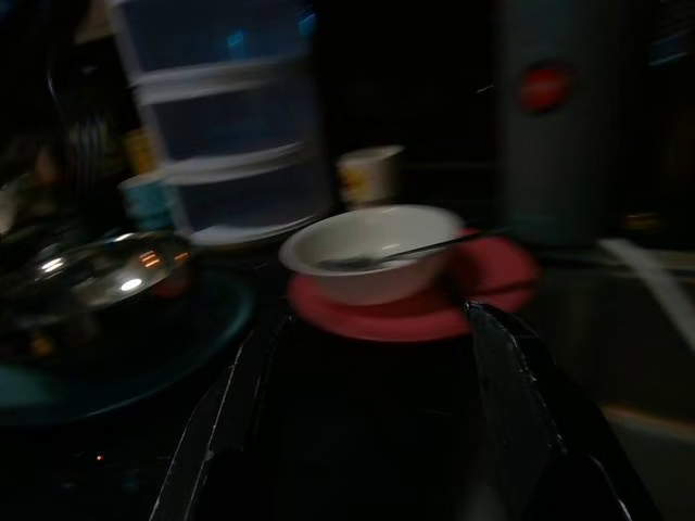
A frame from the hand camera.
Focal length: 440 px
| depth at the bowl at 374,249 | 430 mm. |
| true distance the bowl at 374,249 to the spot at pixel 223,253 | 226 mm. |
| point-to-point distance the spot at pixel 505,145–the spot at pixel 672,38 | 156 mm. |
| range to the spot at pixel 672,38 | 378 mm. |
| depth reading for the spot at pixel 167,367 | 303 mm. |
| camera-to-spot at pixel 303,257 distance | 379 mm. |
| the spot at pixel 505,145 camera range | 433 mm. |
